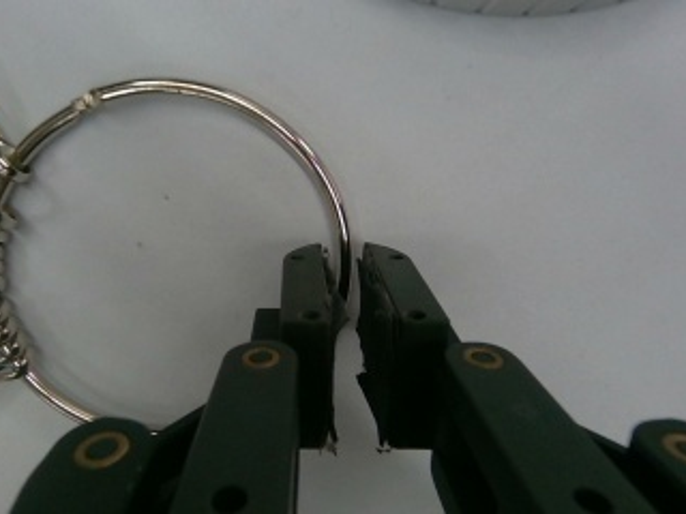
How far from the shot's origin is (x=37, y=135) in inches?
4.02

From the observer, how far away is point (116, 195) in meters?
0.108

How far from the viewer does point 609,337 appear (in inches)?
4.78

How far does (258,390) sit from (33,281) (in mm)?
84

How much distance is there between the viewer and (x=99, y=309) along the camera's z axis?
11.2 centimetres

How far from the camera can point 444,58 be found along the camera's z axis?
4.21 inches

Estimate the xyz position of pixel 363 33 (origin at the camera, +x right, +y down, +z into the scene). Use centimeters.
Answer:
(0.4, -5.0, 10.5)

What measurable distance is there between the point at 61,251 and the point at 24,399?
41 millimetres

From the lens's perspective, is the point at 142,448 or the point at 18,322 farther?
the point at 18,322

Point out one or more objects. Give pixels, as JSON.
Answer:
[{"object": "big key ring", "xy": [204, 108]}]

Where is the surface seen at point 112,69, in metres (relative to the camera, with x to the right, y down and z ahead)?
(-0.053, -0.043, 0.103)

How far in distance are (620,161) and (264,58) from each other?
8.6 cm

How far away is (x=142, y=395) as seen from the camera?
117 mm

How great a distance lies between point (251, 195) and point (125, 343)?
50 mm

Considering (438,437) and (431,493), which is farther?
(431,493)

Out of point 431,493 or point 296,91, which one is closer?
point 296,91

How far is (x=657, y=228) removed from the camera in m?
0.117

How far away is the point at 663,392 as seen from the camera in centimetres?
12.5
